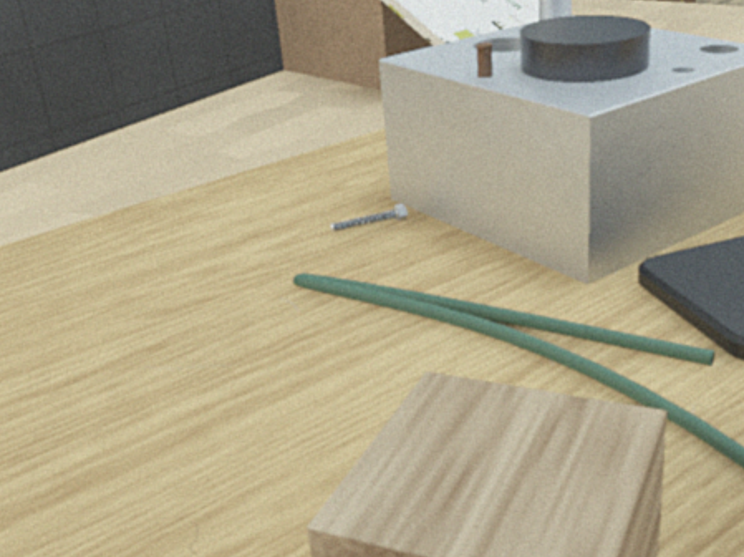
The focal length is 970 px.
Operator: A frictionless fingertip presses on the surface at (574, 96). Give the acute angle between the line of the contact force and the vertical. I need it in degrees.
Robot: 0
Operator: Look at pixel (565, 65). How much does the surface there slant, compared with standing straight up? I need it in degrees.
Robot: 0
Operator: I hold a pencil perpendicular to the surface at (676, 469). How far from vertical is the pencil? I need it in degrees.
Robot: 0
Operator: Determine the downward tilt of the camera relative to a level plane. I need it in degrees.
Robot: 26
